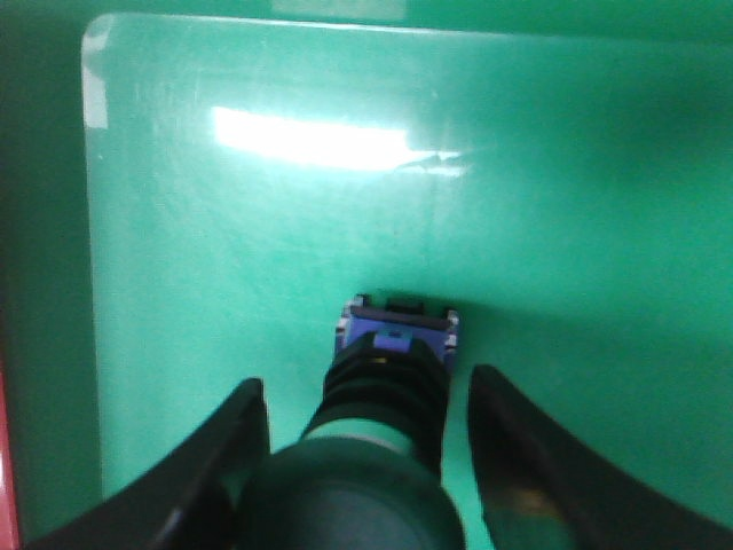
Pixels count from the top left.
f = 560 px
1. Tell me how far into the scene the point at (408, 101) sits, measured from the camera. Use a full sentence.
The depth of the point at (408, 101) is 15.2 centimeters.
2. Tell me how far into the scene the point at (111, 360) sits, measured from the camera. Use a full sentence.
The depth of the point at (111, 360) is 18.6 centimeters.
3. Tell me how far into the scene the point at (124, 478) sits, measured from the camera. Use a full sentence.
The depth of the point at (124, 478) is 19.6 centimeters.
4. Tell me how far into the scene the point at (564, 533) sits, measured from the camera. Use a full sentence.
The depth of the point at (564, 533) is 6.2 centimeters.
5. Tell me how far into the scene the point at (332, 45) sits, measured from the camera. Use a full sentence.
The depth of the point at (332, 45) is 15.2 centimeters.
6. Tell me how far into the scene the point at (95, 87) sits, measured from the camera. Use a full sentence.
The depth of the point at (95, 87) is 16.6 centimeters.
